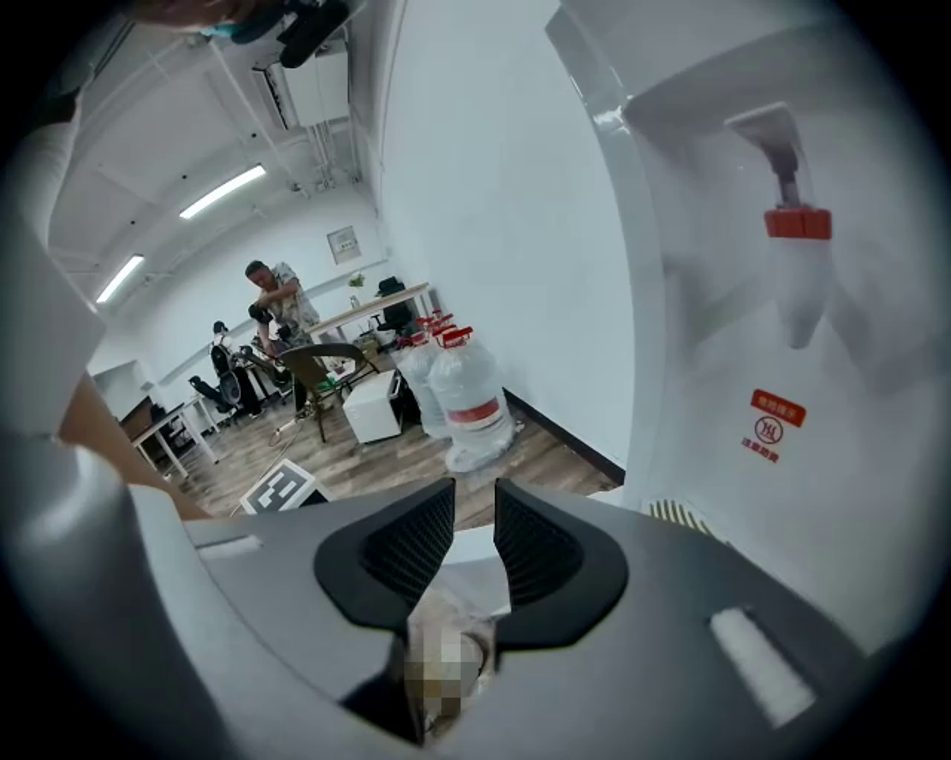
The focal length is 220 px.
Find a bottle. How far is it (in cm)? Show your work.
Location: (464, 376)
Endpoints: (440, 404), (501, 391)
Size in the image = sqrt((501 - 440)**2 + (404 - 391)**2) = 62 px
Actual size ~ 22.6 cm
Distance from the camera = focal length * actual size / size in the image = 220 * 22.6 / 62 = 80.2 cm
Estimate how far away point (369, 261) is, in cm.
336.0
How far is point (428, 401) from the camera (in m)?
0.967
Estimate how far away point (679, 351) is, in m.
0.106
